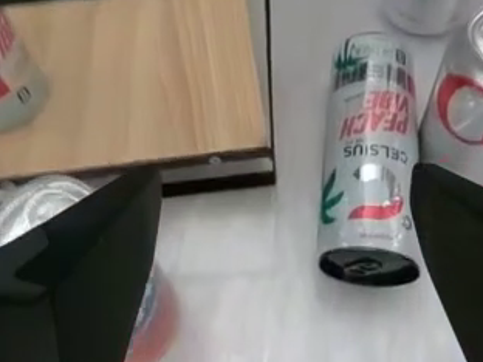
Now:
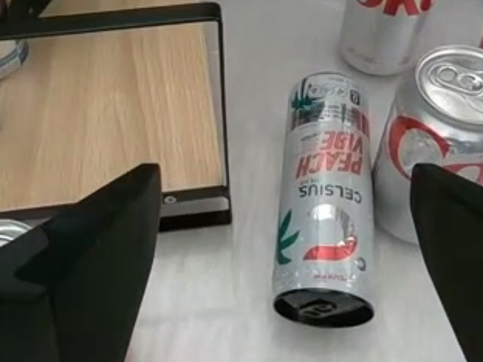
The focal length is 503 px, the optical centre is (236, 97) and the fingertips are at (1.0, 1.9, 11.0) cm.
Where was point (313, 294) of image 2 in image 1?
[358, 253]
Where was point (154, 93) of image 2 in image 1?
[196, 55]
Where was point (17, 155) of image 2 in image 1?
[66, 117]
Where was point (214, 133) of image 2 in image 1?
[257, 95]
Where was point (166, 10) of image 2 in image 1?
out of view
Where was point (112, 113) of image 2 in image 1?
[155, 76]
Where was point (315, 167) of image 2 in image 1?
[359, 128]
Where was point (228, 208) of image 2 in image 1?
[272, 168]
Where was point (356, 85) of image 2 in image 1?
[402, 45]
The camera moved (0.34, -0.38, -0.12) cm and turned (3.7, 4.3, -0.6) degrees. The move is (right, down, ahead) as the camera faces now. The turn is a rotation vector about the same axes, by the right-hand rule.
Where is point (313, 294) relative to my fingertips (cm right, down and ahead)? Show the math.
Match in image 1: (358, 253)
Lens distortion: small
Corrected for the turn = (358, 253) rotated by (-3.7, -4.3, 0.6) degrees = (319, 288)
Shift in x = 319 - 313 = 6 px, too small to triangulate
Depth by eye ≈ 25.2 cm
Right of the camera = (x - centre x) · depth / focal length = (313 - 236) · 25.2 / 503 = 3.9 cm
Down from the camera = (y - centre y) · depth / focal length = (294 - 97) · 25.2 / 503 = 9.9 cm
Offset = (right, down, depth) - fingertips = (3.9, 9.9, 25.2) - (1.0, 1.9, 11.0) = (2.9, 8.0, 14.2) cm
Would closing now pinch that exact spot? no
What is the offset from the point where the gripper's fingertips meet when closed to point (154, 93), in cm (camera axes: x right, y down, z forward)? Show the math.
Match in image 1: (196, 55)
Lens distortion: small
Corrected for the turn = (196, 55) rotated by (-3.7, -4.3, 0.6) degrees = (158, 87)
Shift in y = 87 - 93 = -6 px, too small to triangulate
Depth by eye ≈ 35.1 cm
Right of the camera = (x - centre x) · depth / focal length = (154 - 236) · 35.1 / 503 = -5.7 cm
Down from the camera = (y - centre y) · depth / focal length = (93 - 97) · 35.1 / 503 = -0.3 cm
Offset = (right, down, depth) - fingertips = (-5.7, -0.3, 35.1) - (1.0, 1.9, 11.0) = (-6.7, -2.2, 24.1) cm
Would closing now pinch that exact spot? no
